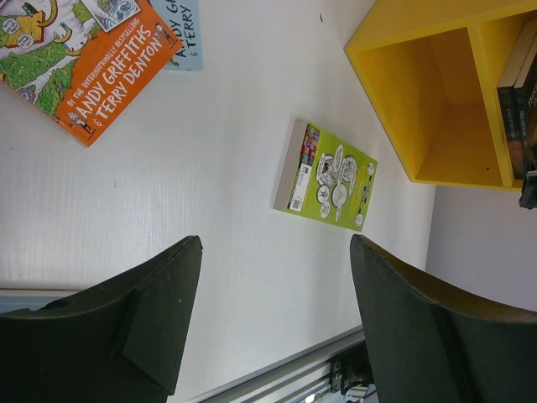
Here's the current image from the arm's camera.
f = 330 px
Query: Scanning the photo from top to bottom, which of the orange book at 79,58 or the green book at 327,180 would you reach last?
Result: the green book
Query: Which side should I shove the orange book at 79,58 from, left or right, so it slides out of the frame across the closer side edge?
Result: right
Query: With zero at the image's left edge, would a horizontal ruler reading at the green book at 327,180 exceed one at the orange book at 79,58?
Result: yes
Query: Pulling a blind down over this picture from the top, which disappears first: the blue book at 179,14 or the green book at 327,180?
Result: the blue book
Query: Assuming they are the same real size, which would fill more of this camera's frame, the green book at 327,180 or the blue book at 179,14?
Result: the blue book
Query: On a slide of this picture viewed from its reverse side, which way from the green book at 327,180 is the blue book at 179,14, left or right?
Result: right
